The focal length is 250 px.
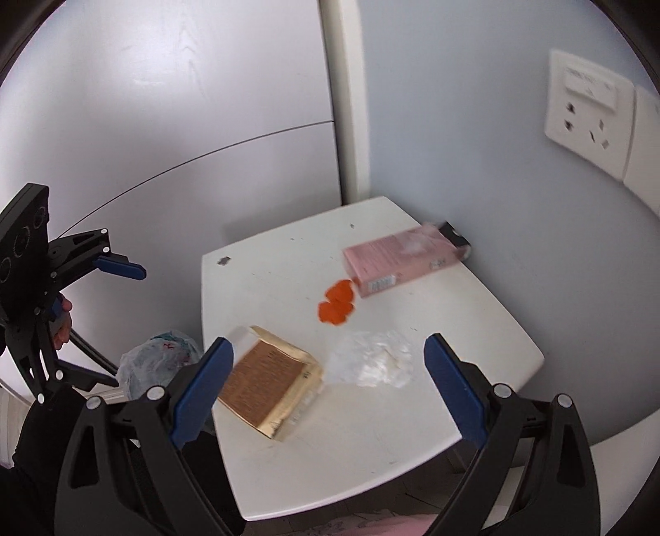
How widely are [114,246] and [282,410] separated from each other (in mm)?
495

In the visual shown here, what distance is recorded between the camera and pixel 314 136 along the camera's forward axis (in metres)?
0.426

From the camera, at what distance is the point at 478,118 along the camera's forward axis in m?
0.198

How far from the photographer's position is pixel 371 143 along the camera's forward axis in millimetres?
420

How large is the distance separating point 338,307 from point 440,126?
0.260 metres

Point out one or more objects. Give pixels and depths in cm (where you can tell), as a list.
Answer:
- lined trash bin (158, 359)
- white nightstand (371, 412): 19.6 cm
- crumpled clear wrapper (373, 359)
- gold box (267, 377): 19.6 cm
- pink carton (402, 260): 27.7 cm

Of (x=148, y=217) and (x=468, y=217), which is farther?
(x=148, y=217)

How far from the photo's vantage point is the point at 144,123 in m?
0.284

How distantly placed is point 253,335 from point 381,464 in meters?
0.185

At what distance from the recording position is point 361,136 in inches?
16.29

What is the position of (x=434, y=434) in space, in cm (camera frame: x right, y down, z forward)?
(9.2, 13.6, 17.1)

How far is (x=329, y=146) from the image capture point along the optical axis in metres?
0.451

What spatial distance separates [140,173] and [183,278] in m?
0.260

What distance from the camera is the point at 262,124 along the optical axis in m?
0.378

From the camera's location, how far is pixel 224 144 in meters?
0.375

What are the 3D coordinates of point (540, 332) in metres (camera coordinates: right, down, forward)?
(0.247, 0.066, 0.210)

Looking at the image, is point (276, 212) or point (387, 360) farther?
point (276, 212)
